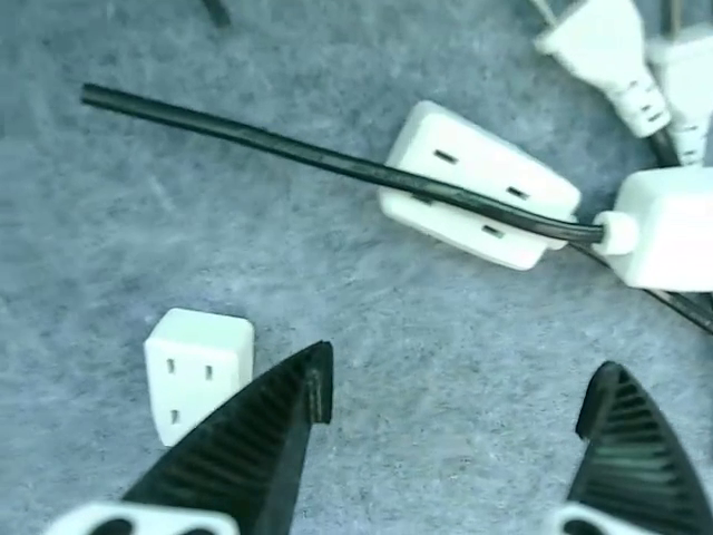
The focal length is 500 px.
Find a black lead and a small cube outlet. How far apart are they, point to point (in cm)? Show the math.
Black lead: at (244, 136), depth ≈ 12.8 cm
Small cube outlet: at (198, 361), depth ≈ 16.2 cm
Difference across the image ≈ 6.7 cm
Depth difference = 16.2 - 12.8 = 3.4 cm
Distance = sqrt(difference across the image^2 + depth difference^2) = sqrt(6.7^2 + 3.4^2) = 7.5 cm
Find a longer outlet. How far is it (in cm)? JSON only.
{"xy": [479, 184], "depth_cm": 13.3}
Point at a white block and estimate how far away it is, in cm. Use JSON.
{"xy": [670, 229], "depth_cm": 13.0}
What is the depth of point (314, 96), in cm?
13.7
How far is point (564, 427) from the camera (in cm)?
20.4
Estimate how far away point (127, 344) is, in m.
0.173
